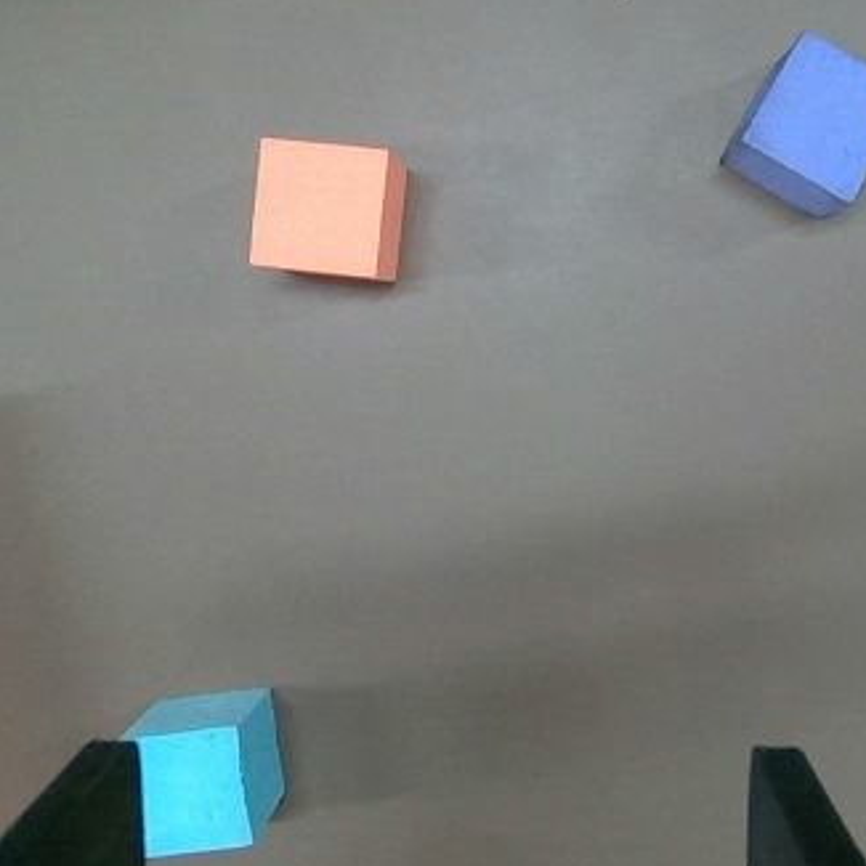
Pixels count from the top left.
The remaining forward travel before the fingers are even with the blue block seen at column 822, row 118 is 32.0 centimetres.
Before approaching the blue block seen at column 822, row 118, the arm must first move 15.0 centimetres right and 15.5 centimetres up.
